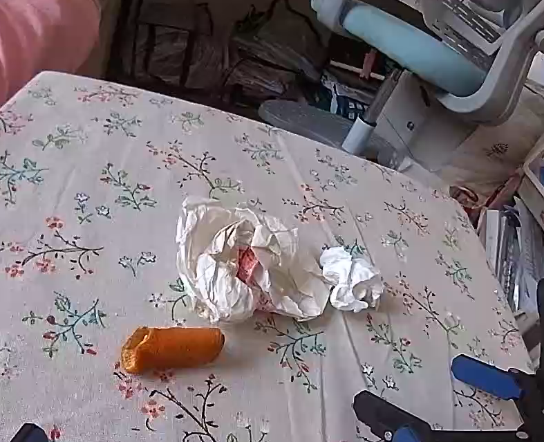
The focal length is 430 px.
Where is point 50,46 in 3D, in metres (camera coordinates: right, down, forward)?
(-0.242, -0.215, 0.418)

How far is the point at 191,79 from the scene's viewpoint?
1.383 metres

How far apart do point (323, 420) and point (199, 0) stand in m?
1.626

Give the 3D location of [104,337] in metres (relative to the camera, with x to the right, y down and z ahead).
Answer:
(-0.084, 0.057, 0.196)

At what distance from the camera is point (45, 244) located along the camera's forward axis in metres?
0.223

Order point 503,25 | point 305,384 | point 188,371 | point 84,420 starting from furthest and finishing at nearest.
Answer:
point 503,25 → point 305,384 → point 188,371 → point 84,420

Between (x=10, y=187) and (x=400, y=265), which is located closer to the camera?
(x=10, y=187)

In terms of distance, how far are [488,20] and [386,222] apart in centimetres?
58.9

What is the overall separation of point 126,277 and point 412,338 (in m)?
0.202

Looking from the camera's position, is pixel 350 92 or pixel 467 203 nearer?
pixel 467 203

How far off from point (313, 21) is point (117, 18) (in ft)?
2.558

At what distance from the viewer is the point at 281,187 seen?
36.0cm

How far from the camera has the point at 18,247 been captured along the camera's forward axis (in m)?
0.213

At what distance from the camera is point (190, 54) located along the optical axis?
132.1cm

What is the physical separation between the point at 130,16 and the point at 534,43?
1098 millimetres

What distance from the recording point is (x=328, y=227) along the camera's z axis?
13.61 inches

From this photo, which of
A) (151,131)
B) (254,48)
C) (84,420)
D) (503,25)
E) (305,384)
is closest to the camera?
(84,420)

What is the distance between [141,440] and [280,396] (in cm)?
8.0

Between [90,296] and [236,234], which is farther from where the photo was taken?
[236,234]

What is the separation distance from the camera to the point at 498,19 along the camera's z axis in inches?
26.85

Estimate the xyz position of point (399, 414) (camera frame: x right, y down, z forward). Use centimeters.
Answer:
(6.9, 9.6, 19.8)

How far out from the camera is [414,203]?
1.450ft

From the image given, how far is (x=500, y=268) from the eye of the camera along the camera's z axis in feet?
3.024
